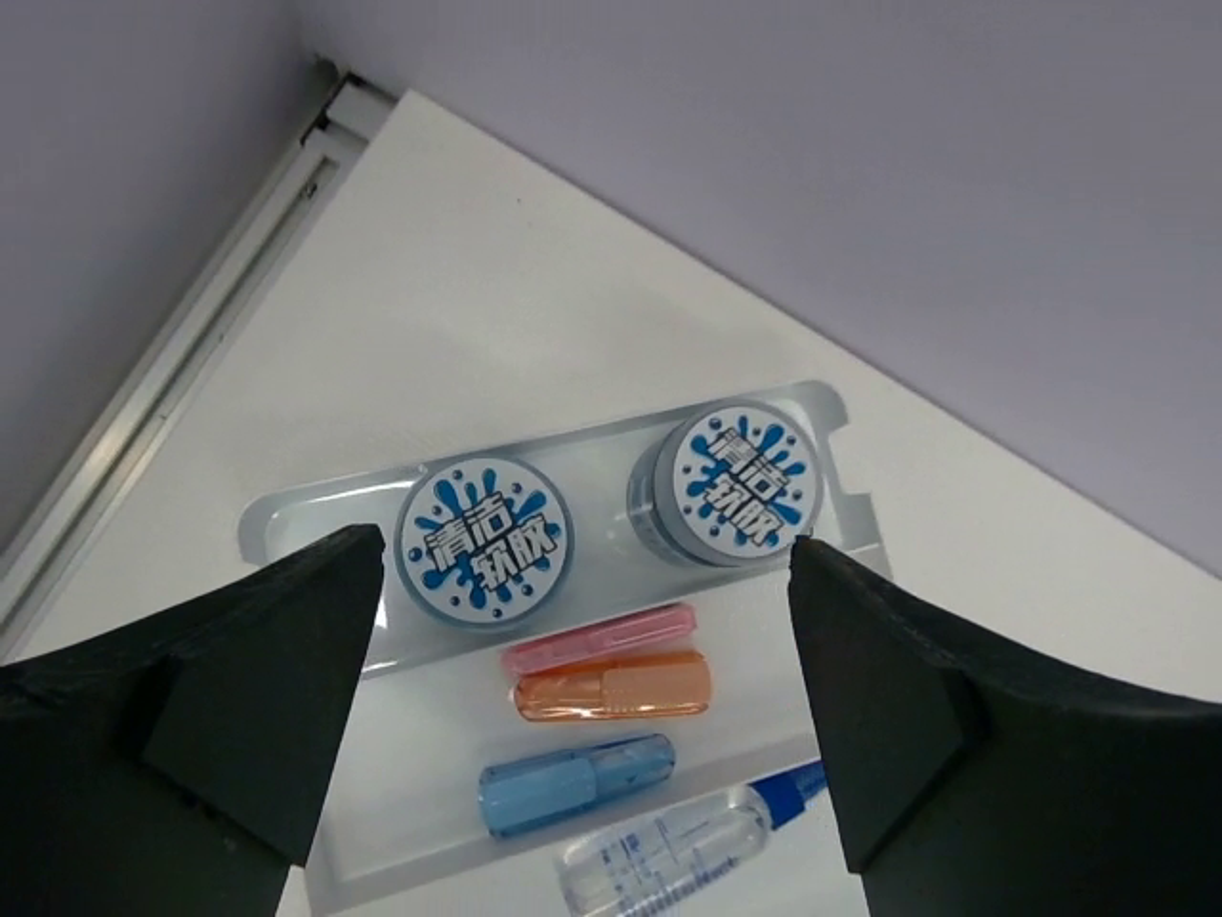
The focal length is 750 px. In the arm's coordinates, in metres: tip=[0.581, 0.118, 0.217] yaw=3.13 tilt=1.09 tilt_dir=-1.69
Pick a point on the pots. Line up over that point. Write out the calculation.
Pots: at (478, 541)
Where the gripper would land: (523, 577)
Error right in the picture ≈ -0.016 m
Error up in the picture ≈ 0.012 m
Picture right, in the arm's axes = (cos(yaw), sin(yaw)) = (cos(3.13), sin(3.13)) = (-1.000, 0.012)
Picture up, in the arm's axes = (-sin(yaw), cos(yaw)) = (-0.012, -1.000)
Move = error right × picture right + error up × picture up = -0.016 × (-1.000, 0.012) + 0.012 × (-0.012, -1.000) = (0.016, -0.012) m
New position = tip + move = (0.581, 0.118) + (0.016, -0.012) = (0.597, 0.106) m
Distance to move = √(0.016² + (-0.012)²) = 0.02000 m
Lined up before the move (within 0.02 m)? 0.02000 ≥ 0.02, so no
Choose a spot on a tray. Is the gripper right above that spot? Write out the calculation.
Tray: at (287, 526)
Where the gripper would land: (523, 577)
Error right in the picture ≈ -0.095 m
Error up in the picture ≈ 0.023 m
Picture right, in the arm's axes = (cos(yaw), sin(yaw)) = (cos(3.13), sin(3.13)) = (-1.000, 0.012)
Picture up, in the arm's axes = (-sin(yaw), cos(yaw)) = (-0.012, -1.000)
Move = error right × picture right + error up × picture up = -0.095 × (-1.000, 0.012) + 0.023 × (-0.012, -1.000) = (0.095, -0.024) m
New position = tip + move = (0.581, 0.118) + (0.095, -0.024) = (0.676, 0.094) m
Distance to move = √(0.095² + (-0.024)²) = 0.098 m
Lined up (within 0.02 m)? 0.098 ≥ 0.02, so no
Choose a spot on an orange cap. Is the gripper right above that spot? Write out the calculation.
Orange cap: at (611, 684)
Where the gripper would land: (523, 577)
Error right in the picture ≈ 0.044 m
Error up in the picture ≈ -0.042 m
Picture right, in the arm's axes = (cos(yaw), sin(yaw)) = (cos(3.13), sin(3.13)) = (-1.000, 0.012)
Picture up, in the arm's axes = (-sin(yaw), cos(yaw)) = (-0.012, -1.000)
Move = error right × picture right + error up × picture up = 0.044 × (-1.000, 0.012) + (-0.042) × (-0.012, -1.000) = (-0.043, 0.043) m
New position = tip + move = (0.581, 0.118) + (-0.043, 0.043) = (0.538, 0.161) m
Distance to move = √((-0.043)² + 0.043²) = 0.061 m
Lined up (within 0.02 m)? 0.061 ≥ 0.02, so no
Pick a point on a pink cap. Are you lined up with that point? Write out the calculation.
Pink cap: at (596, 640)
Where the gripper would land: (523, 577)
Error right in the picture ≈ 0.036 m
Error up in the picture ≈ -0.024 m
Picture right, in the arm's axes = (cos(yaw), sin(yaw)) = (cos(3.13), sin(3.13)) = (-1.000, 0.012)
Picture up, in the arm's axes = (-sin(yaw), cos(yaw)) = (-0.012, -1.000)
Move = error right × picture right + error up × picture up = 0.036 × (-1.000, 0.012) + (-0.024) × (-0.012, -1.000) = (-0.036, 0.024) m
New position = tip + move = (0.581, 0.118) + (-0.036, 0.024) = (0.545, 0.142) m
Distance to move = √((-0.036)² + 0.024²) = 0.043 m
Lined up (within 0.02 m)? 0.043 ≥ 0.02, so no
